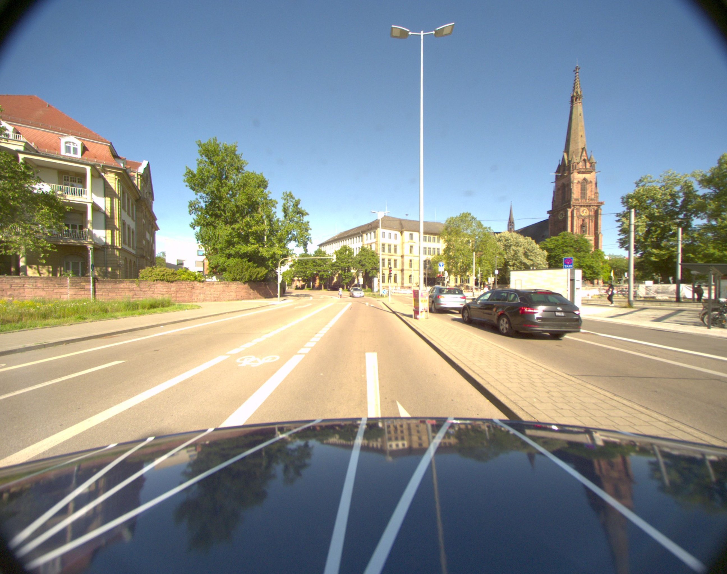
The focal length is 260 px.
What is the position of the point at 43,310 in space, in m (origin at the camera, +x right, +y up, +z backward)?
(-14.22, -0.91, -11.31)

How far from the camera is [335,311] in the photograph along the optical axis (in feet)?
58.0

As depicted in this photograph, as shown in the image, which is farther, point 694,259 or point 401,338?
point 694,259

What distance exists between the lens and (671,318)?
13.7 m

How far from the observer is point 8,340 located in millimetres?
8258

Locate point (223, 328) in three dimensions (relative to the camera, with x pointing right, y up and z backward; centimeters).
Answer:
(-637, -172, -1153)

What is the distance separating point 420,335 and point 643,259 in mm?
59525

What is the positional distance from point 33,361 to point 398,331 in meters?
10.2

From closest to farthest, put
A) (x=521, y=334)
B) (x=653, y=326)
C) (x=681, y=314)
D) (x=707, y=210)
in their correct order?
(x=521, y=334) → (x=653, y=326) → (x=681, y=314) → (x=707, y=210)

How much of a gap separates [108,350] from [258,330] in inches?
174

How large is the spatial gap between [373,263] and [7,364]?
62330mm

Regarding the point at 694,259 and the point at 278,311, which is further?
the point at 694,259

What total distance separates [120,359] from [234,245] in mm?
28810

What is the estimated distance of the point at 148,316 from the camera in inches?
564

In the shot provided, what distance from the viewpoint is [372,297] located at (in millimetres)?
37388

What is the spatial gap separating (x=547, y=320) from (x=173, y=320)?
16.4 m

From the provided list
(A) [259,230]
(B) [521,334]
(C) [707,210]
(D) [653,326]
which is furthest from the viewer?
(C) [707,210]

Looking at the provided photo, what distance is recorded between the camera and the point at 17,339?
27.6 ft

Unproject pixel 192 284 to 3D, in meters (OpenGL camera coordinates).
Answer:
(-17.25, 0.51, -25.60)

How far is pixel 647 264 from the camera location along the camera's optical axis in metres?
41.4

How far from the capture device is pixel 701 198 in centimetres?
3914

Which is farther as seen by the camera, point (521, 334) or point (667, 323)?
point (667, 323)

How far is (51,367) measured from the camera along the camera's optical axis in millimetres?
5949
